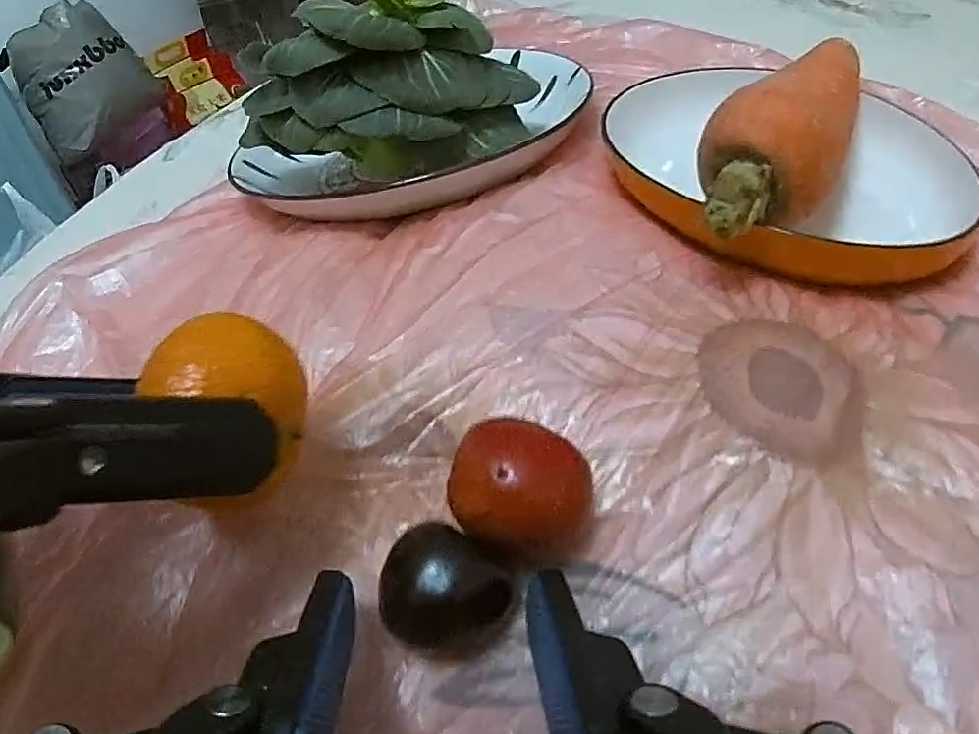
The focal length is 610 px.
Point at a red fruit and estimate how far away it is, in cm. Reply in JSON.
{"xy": [518, 485], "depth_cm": 12.0}
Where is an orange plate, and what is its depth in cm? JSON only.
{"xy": [906, 211], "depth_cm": 16.7}
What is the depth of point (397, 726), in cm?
11.4
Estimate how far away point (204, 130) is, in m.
0.426
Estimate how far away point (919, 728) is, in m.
0.081
